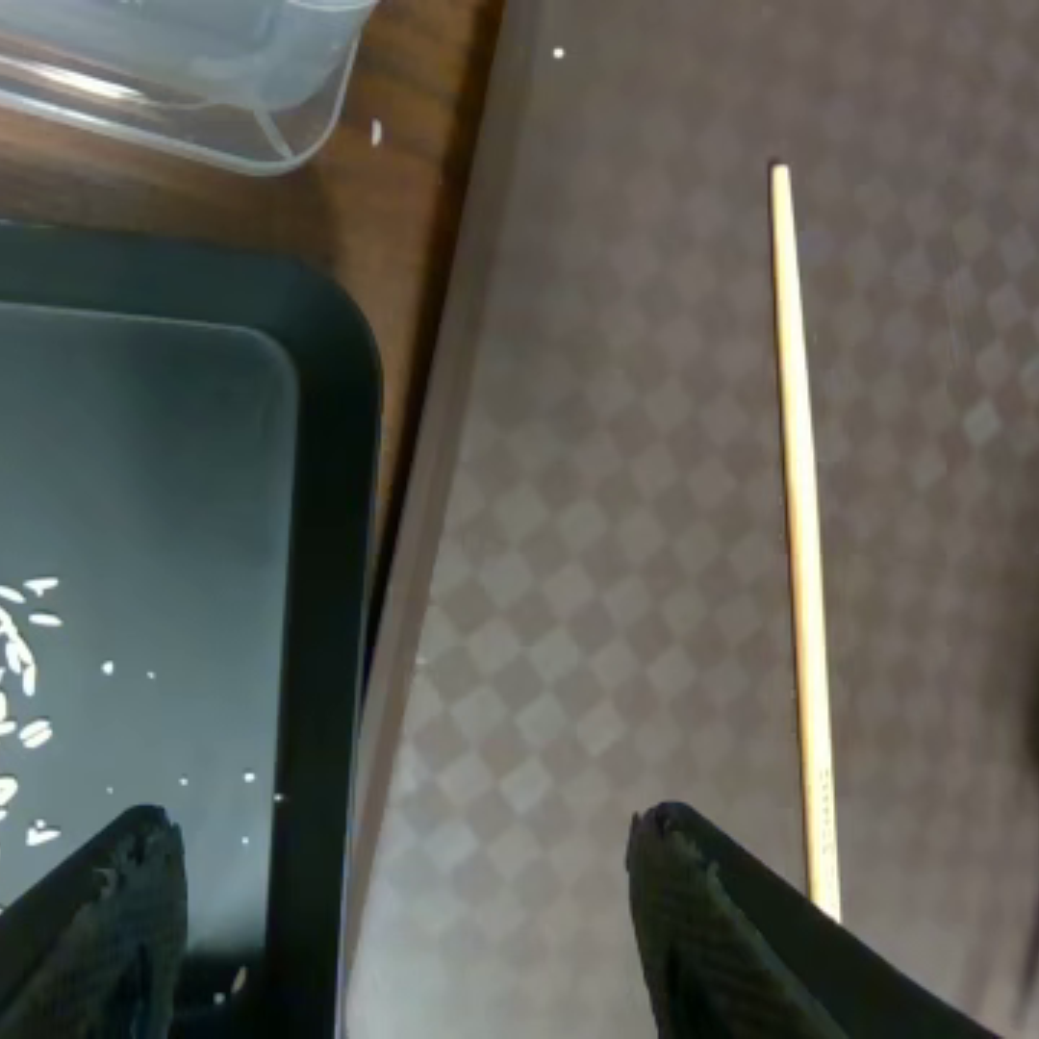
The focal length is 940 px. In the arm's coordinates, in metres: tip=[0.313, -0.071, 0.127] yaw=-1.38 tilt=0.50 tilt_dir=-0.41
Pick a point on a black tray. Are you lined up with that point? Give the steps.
Black tray: at (125, 419)
Going straight down, the gripper lands at: (230, 633)
Gap right in the image ≈ -0.024 m
Gap up in the image ≈ 0.049 m
Image right, in the arm's axes = (cos(yaw), sin(yaw)) = (cos(-1.38), sin(-1.38)) = (0.190, -0.982)
Image up, in the arm's axes = (-sin(yaw), cos(yaw)) = (0.982, 0.190)
Move = gap right · image right + gap up · image up = -0.024 · (0.190, -0.982) + 0.049 · (0.982, 0.190) = (0.044, 0.033) m
Target = tip + move = (0.313, -0.071) + (0.044, 0.033) = (0.357, -0.038) m
Length of the move = √(0.044² + 0.033²) = 0.055 m
Lined up (within 0.02 m)? 0.055 ≥ 0.02, so no
